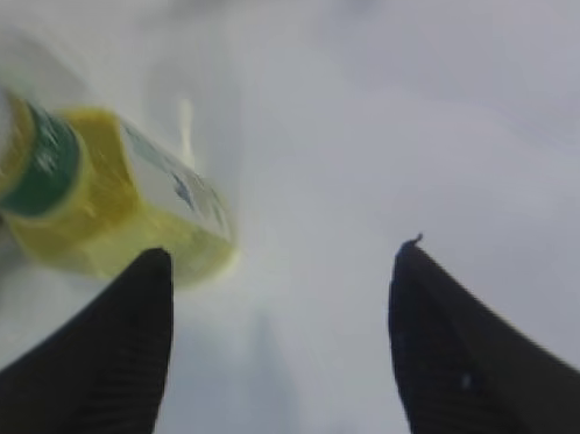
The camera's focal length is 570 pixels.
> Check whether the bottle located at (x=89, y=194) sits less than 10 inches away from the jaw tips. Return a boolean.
true
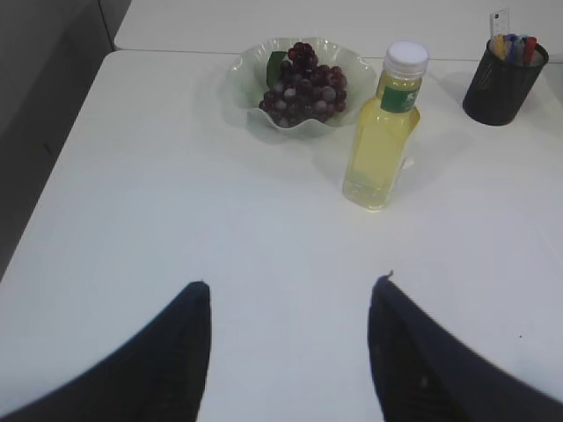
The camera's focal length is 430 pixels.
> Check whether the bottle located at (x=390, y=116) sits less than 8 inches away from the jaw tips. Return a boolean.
false
